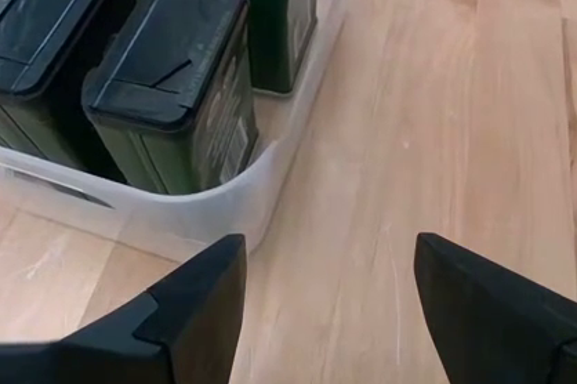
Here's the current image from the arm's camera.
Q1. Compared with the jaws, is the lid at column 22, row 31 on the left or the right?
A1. left

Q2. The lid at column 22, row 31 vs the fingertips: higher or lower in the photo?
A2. higher

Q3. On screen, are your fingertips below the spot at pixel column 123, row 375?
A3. no

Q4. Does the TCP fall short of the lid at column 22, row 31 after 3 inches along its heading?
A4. no

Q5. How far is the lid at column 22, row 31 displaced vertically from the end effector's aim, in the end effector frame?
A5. up: 2.1 inches

